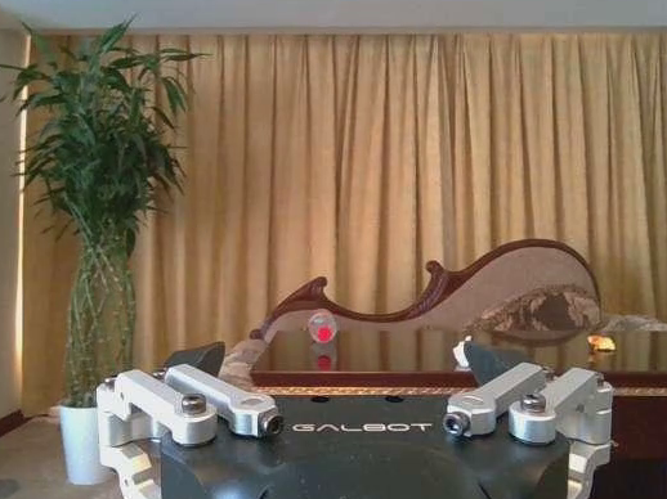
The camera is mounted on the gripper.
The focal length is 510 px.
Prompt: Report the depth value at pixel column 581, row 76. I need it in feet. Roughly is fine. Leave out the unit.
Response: 10

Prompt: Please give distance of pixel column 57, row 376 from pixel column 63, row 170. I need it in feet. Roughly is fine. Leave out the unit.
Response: 5

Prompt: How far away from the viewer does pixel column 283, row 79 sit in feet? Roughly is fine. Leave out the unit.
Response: 10

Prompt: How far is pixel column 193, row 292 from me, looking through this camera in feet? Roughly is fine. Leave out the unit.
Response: 10

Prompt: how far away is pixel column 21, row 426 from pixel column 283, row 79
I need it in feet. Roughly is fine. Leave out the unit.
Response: 8

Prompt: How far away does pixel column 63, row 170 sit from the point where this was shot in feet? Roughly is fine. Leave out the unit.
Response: 7

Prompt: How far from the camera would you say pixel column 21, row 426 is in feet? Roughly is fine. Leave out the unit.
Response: 10

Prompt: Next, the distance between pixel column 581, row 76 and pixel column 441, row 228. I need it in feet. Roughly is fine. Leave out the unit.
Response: 4

